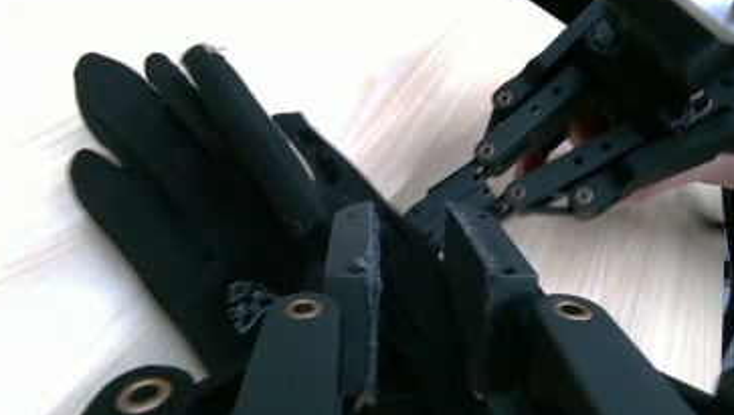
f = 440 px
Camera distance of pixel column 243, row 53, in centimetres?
23.5 cm
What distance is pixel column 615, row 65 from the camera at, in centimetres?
17.1 cm
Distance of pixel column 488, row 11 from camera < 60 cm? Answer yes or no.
yes
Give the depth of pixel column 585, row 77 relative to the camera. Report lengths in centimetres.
18.2 cm
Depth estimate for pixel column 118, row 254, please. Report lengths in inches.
6.1 in
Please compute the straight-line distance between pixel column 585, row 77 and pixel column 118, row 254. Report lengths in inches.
7.6 in
